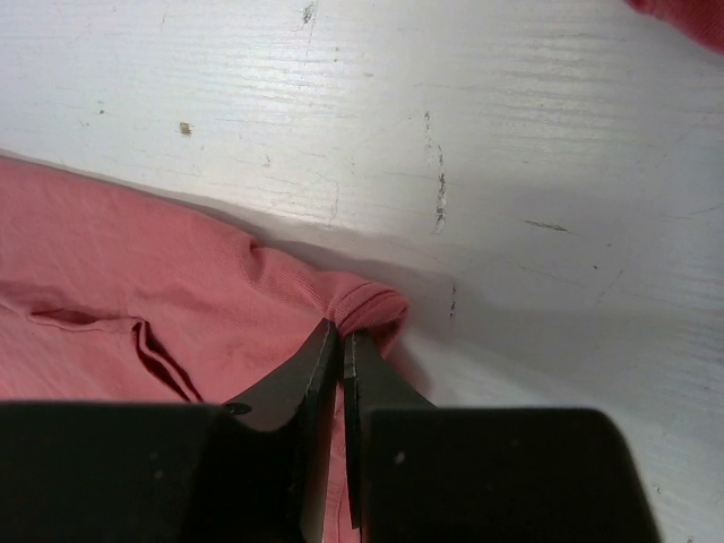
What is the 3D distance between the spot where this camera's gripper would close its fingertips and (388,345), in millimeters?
17

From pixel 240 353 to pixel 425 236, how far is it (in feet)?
0.33

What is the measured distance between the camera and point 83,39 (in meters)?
0.19

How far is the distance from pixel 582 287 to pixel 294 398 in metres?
0.09

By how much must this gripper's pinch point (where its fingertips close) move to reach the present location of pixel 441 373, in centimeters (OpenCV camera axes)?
(3.5, 1.7, 0.8)

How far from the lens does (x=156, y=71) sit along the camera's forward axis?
0.578 feet

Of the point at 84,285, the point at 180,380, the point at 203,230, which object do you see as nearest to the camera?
the point at 203,230

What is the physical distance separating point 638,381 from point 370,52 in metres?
0.12

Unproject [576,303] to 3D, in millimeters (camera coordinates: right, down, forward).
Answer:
(61, 7, 125)

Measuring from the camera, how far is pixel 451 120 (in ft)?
0.41

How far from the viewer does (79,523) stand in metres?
0.03

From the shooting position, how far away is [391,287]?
15.3 cm

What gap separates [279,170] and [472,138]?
72 millimetres

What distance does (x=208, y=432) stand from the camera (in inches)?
1.30

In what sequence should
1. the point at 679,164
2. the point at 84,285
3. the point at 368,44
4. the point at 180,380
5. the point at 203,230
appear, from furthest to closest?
the point at 84,285 → the point at 180,380 → the point at 203,230 → the point at 368,44 → the point at 679,164

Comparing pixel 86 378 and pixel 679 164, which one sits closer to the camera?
pixel 679 164

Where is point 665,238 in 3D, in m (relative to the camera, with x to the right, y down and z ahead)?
(0.075, -0.010, 0.109)

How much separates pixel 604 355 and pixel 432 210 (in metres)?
0.07

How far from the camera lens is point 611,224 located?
0.373ft

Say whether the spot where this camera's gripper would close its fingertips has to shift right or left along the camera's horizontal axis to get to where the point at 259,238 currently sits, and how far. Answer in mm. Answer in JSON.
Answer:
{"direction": "left", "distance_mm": 35}

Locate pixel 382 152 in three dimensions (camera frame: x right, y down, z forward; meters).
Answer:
(0.006, -0.040, 0.139)

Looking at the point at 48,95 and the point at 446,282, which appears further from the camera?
the point at 48,95

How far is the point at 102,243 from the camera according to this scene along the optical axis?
225mm

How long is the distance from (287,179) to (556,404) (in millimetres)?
119

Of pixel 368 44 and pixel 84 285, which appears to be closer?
pixel 368 44

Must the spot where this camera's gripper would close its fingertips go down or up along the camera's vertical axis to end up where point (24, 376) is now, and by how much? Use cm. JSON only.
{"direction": "down", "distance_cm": 6.1}

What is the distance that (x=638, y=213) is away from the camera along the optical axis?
0.360 ft
